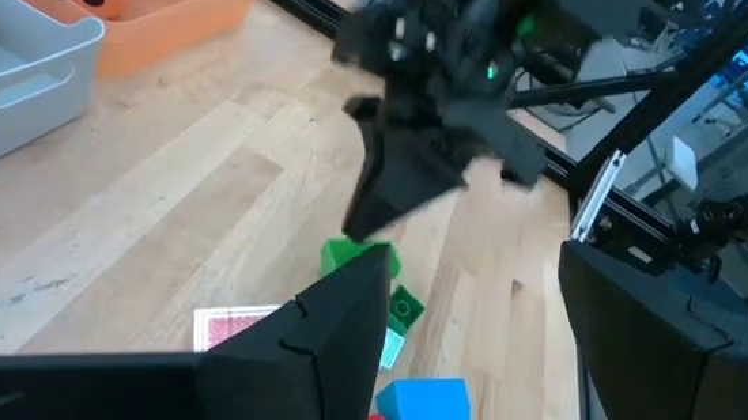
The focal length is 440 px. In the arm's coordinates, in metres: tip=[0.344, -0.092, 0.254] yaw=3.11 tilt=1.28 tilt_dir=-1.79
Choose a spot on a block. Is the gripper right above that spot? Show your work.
Block: pixel (415, 398)
Going straight down, the gripper lands: below the picture
Gap right in the picture ~ 0.110 m
Gap up in the picture ~ 0.072 m
Picture right, in the arm's axes = (cos(yaw), sin(yaw)) = (cos(3.11), sin(3.11)) = (-1.000, 0.032)
Picture up, in the arm's axes = (-sin(yaw), cos(yaw)) = (-0.032, -1.000)
Move = gap right * picture right + gap up * picture up = 0.110 * (-1.000, 0.032) + 0.072 * (-0.032, -1.000) = (-0.112, -0.068) m
New position = tip + move = (0.344, -0.092) + (-0.112, -0.068) = (0.232, -0.160) m
Length of the move = sqrt((-0.112)**2 + (-0.068)**2) = 0.131 m
Lined up (within 0.02 m)? 0.131 >= 0.02, so no
